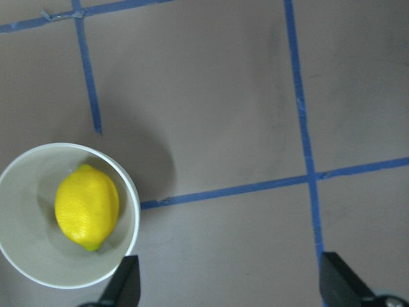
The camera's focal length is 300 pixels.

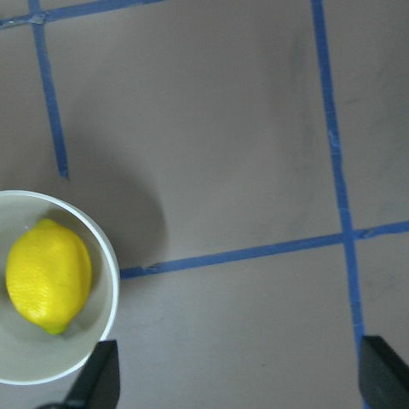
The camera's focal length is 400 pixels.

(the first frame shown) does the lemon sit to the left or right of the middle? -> Left
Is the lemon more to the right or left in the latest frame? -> Left
